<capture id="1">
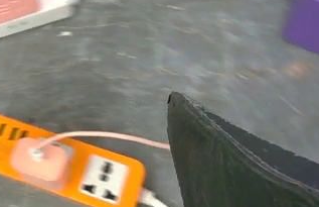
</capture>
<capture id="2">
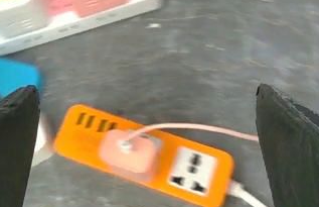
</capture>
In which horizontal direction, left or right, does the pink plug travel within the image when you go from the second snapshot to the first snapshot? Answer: left
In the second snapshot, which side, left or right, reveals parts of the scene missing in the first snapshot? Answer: left
